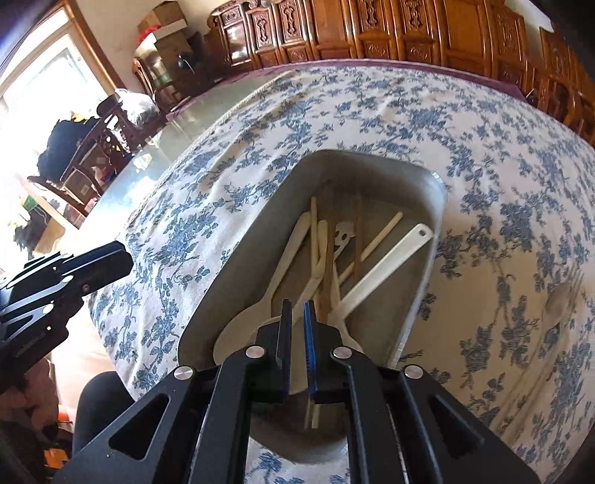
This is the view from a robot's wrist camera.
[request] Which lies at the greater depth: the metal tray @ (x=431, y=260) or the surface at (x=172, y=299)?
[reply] The surface at (x=172, y=299)
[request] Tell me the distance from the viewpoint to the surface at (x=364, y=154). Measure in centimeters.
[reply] ~17 centimeters
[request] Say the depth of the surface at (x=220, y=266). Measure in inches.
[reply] ~9 inches
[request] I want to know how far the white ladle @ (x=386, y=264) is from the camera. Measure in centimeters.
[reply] ~15 centimeters
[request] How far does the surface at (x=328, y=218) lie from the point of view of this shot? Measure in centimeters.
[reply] ~21 centimeters
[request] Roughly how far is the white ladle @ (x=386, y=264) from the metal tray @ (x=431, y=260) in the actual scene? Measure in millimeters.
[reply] ~35 millimeters
